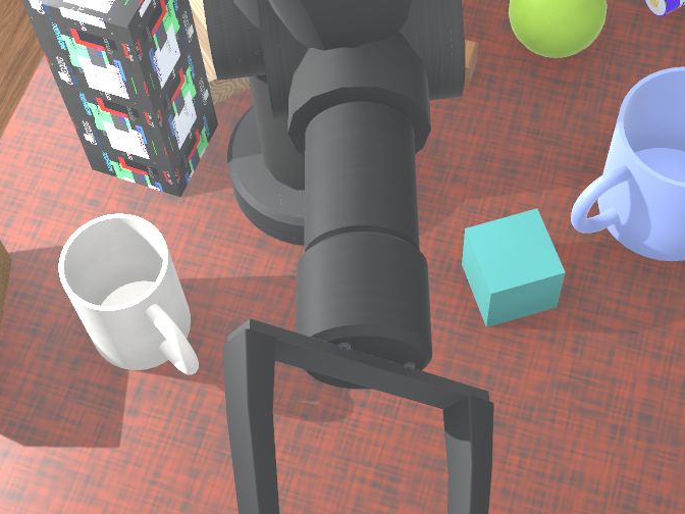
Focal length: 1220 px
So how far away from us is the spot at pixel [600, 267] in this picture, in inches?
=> 32.2 in
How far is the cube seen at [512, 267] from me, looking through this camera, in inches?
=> 30.1 in
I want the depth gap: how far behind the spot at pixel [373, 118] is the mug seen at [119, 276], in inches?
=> 9.8 in
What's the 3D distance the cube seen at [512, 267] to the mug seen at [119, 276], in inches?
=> 10.2 in
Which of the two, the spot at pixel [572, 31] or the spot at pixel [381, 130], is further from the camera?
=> the spot at pixel [572, 31]
